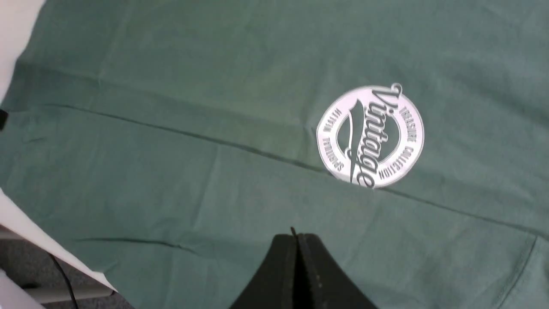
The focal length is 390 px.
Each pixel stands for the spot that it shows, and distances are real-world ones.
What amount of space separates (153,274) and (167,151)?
114 millimetres

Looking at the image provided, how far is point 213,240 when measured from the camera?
1.100 ft

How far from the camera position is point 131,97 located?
0.43 metres

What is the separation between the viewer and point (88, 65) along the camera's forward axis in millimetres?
480

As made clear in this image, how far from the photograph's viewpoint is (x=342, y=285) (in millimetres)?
85

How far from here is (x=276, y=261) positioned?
3.79 inches

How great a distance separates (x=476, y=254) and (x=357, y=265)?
80mm

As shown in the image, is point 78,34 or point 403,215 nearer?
point 403,215

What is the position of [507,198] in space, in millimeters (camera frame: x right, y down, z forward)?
(145, 24, 252)

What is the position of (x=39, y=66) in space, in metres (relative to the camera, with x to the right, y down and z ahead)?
(-0.308, -0.121, 0.495)

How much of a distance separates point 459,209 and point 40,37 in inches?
21.12

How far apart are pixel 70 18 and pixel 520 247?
55.5 centimetres

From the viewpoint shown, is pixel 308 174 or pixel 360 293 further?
pixel 308 174

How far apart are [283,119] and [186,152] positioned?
0.10m

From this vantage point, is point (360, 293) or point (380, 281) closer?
point (360, 293)

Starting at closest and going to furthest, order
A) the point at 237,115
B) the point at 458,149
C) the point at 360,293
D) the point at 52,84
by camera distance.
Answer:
the point at 360,293 < the point at 458,149 < the point at 237,115 < the point at 52,84

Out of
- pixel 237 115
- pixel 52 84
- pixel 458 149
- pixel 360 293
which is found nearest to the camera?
pixel 360 293

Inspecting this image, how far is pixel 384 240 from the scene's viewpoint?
28.5 cm

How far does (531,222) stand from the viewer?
245 mm

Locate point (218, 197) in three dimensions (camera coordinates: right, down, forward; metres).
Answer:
(-0.056, 0.031, 0.335)

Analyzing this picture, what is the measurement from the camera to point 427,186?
0.920 ft

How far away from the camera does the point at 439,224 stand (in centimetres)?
27.2

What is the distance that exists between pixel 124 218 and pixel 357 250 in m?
0.23
